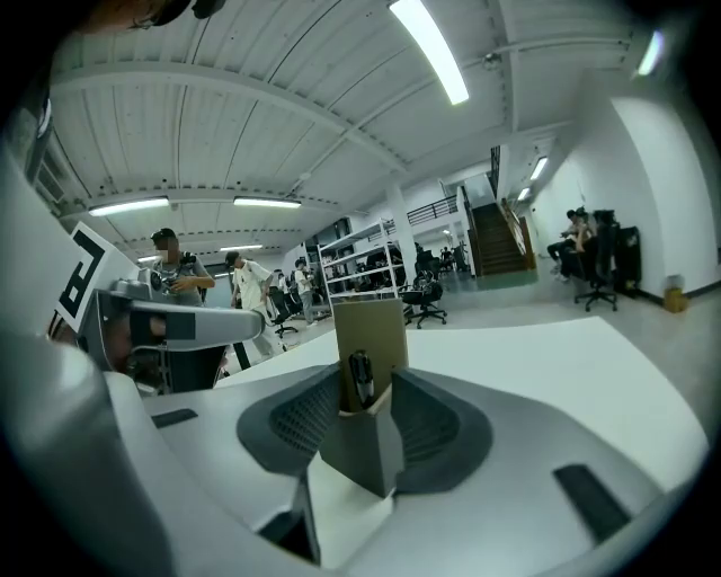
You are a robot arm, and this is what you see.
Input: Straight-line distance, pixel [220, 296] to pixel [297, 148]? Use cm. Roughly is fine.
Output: 520
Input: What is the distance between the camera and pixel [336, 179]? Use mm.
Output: 2934
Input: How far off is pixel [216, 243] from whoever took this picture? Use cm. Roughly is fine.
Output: 401
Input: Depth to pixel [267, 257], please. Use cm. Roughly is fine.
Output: 508
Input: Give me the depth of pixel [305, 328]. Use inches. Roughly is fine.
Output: 155
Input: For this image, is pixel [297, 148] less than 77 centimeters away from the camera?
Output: No.
